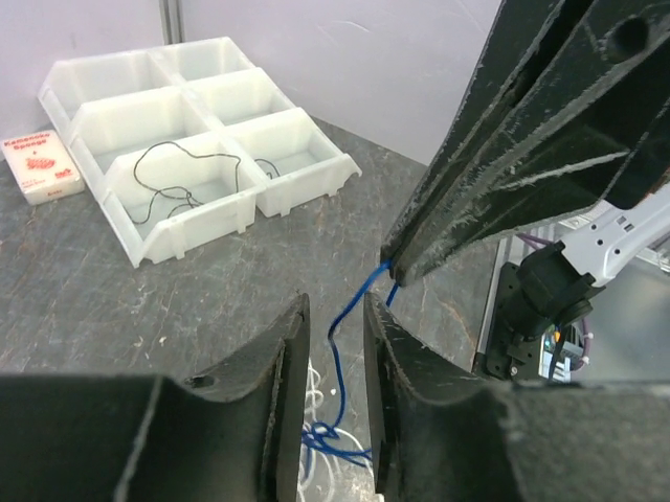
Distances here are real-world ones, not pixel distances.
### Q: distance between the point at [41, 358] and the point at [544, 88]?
Best guess: 51.3 centimetres.

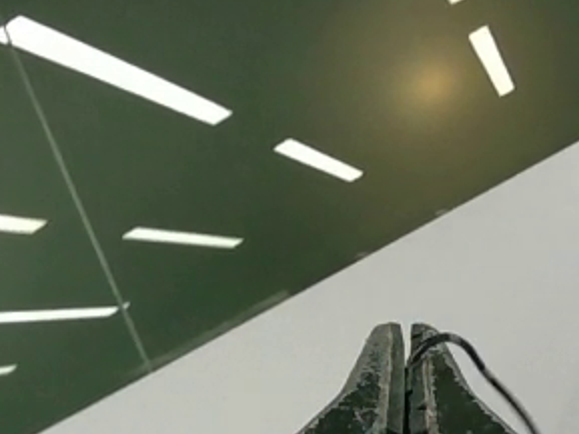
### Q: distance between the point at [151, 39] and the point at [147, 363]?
Best guess: 44.5 centimetres.

